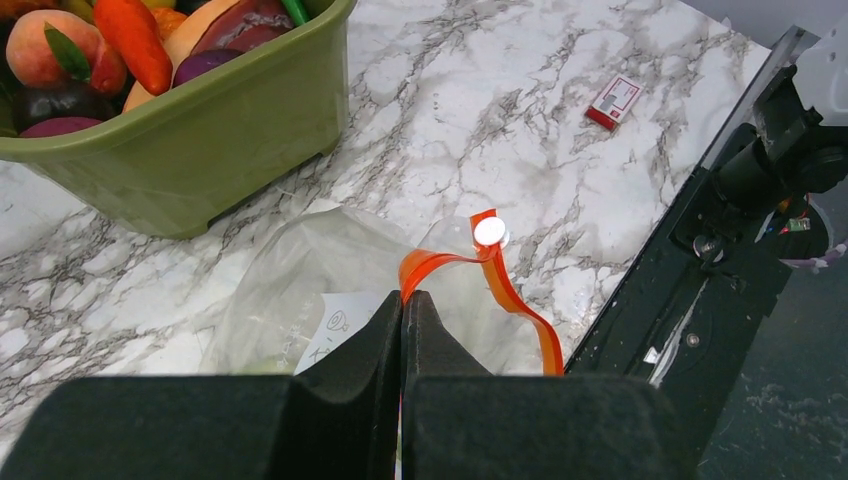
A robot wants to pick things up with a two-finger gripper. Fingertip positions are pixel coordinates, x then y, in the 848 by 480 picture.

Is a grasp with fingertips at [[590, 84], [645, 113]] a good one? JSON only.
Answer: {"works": true}

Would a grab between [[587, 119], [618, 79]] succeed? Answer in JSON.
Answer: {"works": true}

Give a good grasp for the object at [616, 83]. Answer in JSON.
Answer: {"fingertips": [[592, 92], [634, 117]]}

